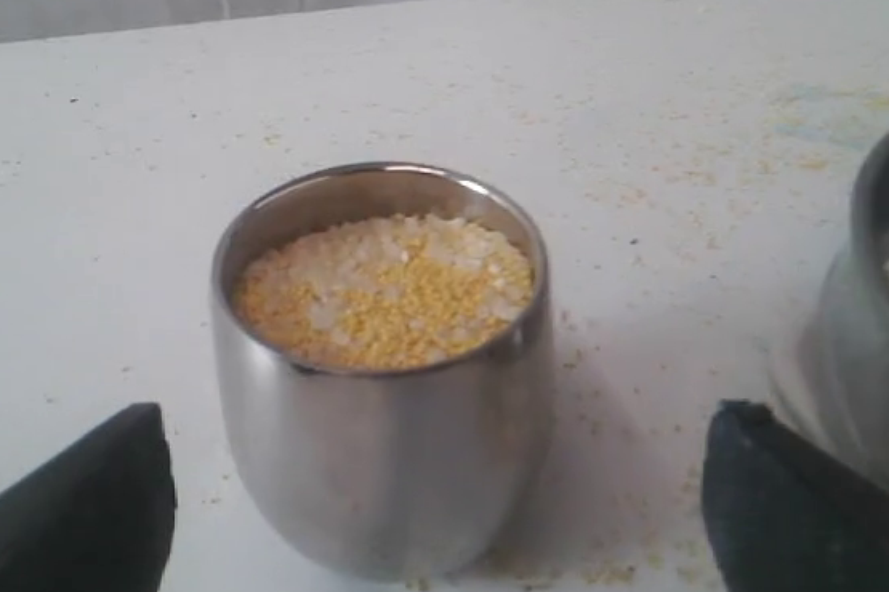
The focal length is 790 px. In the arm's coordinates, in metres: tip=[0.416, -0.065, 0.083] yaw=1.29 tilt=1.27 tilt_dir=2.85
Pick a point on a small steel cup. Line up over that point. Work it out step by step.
Small steel cup: at (382, 458)
Going straight down, the gripper lands: below the image
Error right in the image ≈ -0.010 m
Error up in the image ≈ 0.014 m
Image right, in the arm's axes = (cos(yaw), sin(yaw)) = (cos(1.29), sin(1.29)) = (0.277, 0.961)
Image up, in the arm's axes = (-sin(yaw), cos(yaw)) = (-0.961, 0.277)
Move = error right × image right + error up × image up = -0.010 × (0.277, 0.961) + 0.014 × (-0.961, 0.277) = (-0.016, -0.006) m
Target = tip + move = (0.416, -0.065) + (-0.016, -0.006) = (0.400, -0.071) m
Length of the move = √((-0.016)² + (-0.006)²) = 0.017 m
Lined up before moving (within 0.02 m)? 0.017 < 0.02, so yes
